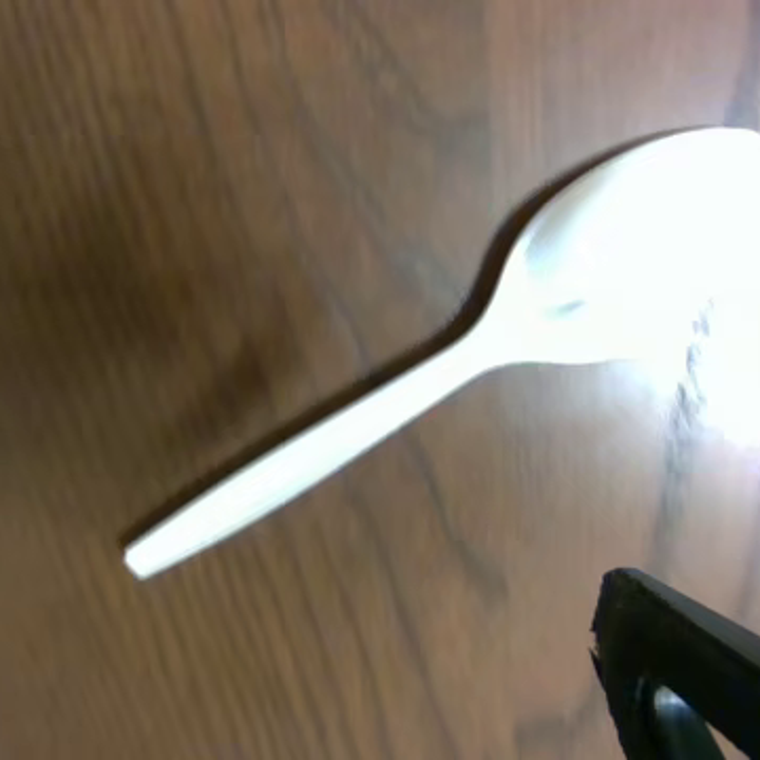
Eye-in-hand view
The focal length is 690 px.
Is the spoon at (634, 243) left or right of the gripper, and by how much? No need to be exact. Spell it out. seven centimetres right
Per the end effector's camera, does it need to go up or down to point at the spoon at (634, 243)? up
